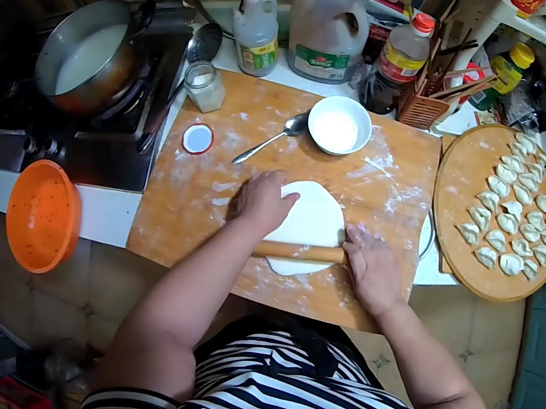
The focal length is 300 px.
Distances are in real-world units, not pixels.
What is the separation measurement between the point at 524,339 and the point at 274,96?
183.8cm

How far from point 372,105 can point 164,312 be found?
0.537m

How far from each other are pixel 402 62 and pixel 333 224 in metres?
0.311

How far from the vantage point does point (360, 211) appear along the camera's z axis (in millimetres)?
558

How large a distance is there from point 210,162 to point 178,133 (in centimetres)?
9.7

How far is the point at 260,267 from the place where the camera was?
54.7 cm

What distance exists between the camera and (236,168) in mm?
582

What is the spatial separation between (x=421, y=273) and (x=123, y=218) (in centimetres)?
62.3

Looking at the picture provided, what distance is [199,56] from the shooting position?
25.38 inches

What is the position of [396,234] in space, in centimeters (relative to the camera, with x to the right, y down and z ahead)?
(23.6, 6.0, 54.8)

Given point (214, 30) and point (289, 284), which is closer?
point (289, 284)

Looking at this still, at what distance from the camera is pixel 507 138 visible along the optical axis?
0.549 m

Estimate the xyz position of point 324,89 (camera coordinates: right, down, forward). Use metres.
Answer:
(0.109, -0.253, 0.624)

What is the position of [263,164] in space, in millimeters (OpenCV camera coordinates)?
(-19, -78, 588)

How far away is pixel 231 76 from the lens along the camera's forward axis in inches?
24.44

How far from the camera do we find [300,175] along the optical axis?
0.578m

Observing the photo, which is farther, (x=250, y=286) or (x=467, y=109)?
(x=467, y=109)

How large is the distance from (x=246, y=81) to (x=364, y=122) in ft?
0.883

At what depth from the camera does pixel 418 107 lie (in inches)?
20.43

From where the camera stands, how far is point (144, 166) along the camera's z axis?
591 millimetres
